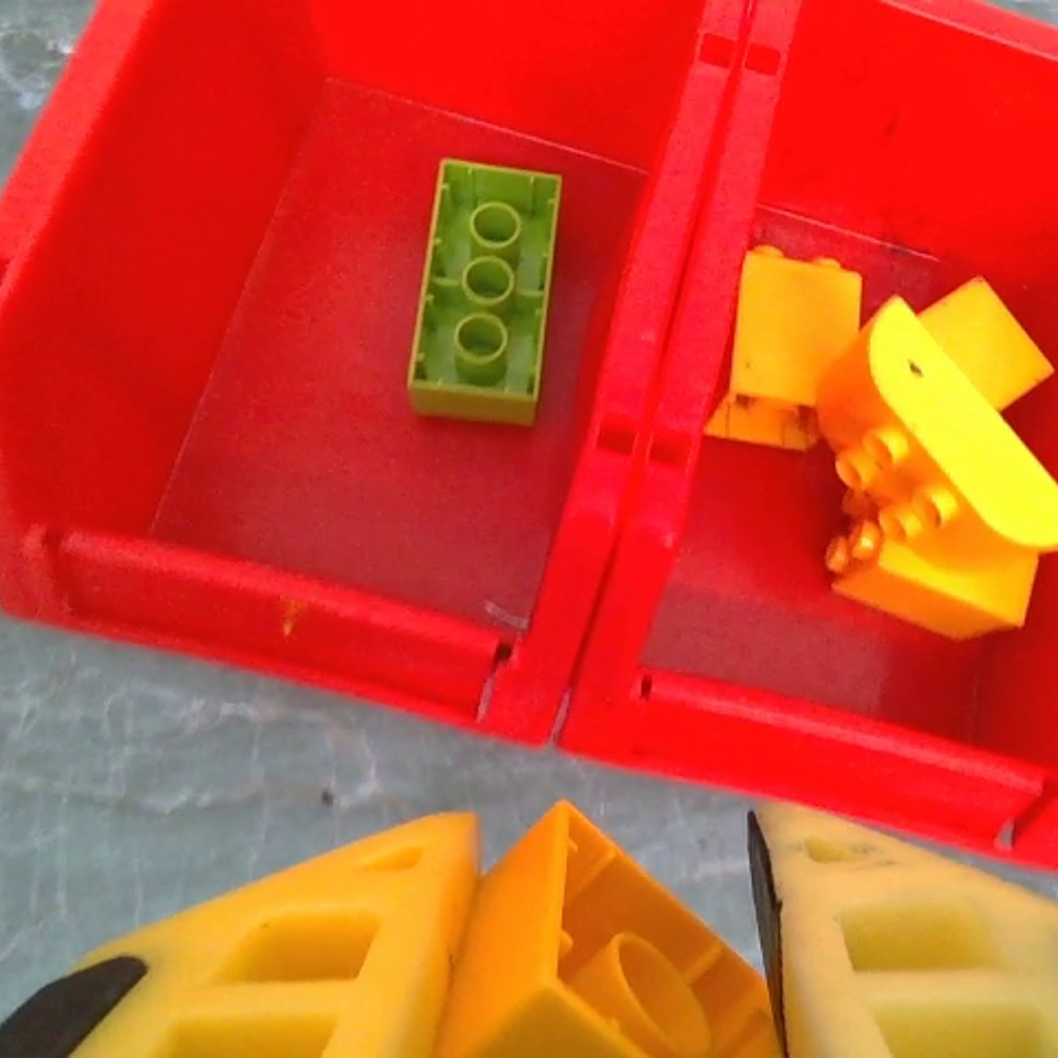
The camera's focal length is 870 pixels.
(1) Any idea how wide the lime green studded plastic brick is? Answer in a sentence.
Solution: The lime green studded plastic brick is approximately 32 millimeters in width.
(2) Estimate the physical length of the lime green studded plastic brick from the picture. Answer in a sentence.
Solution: Tip to tip, the lime green studded plastic brick measures about 66 millimeters.
